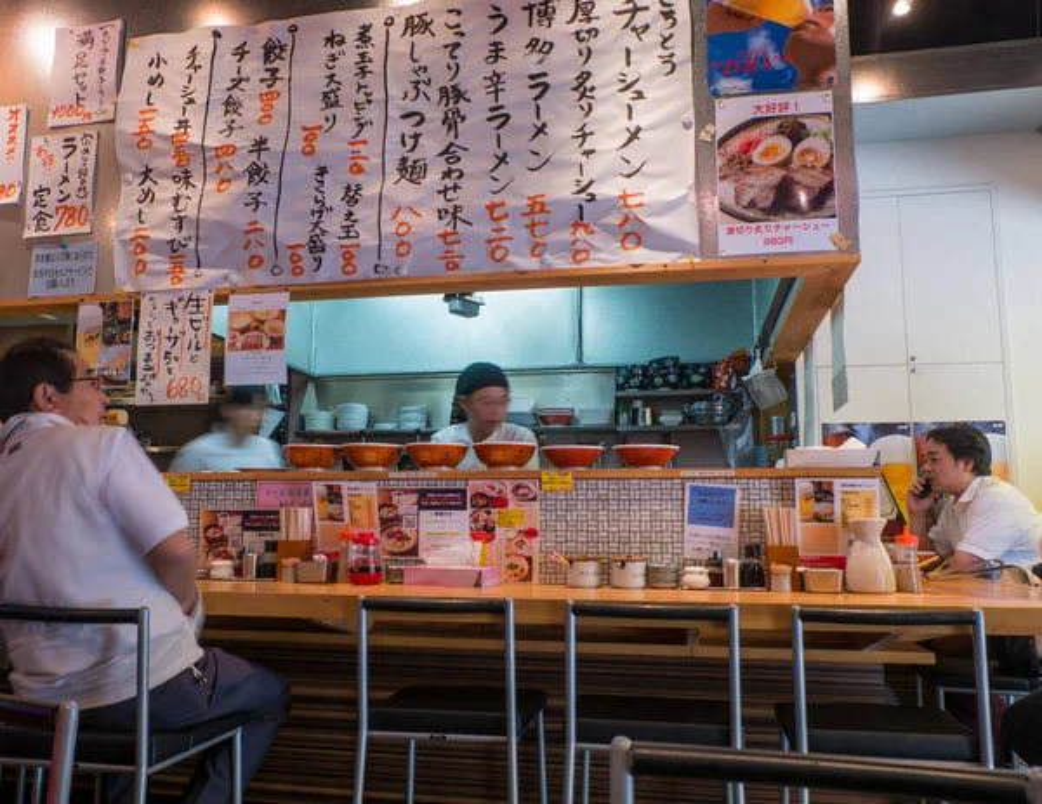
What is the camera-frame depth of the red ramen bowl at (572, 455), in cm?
288.1
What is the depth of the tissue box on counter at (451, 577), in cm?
263.5
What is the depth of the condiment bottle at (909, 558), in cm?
250.8
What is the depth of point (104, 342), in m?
3.334
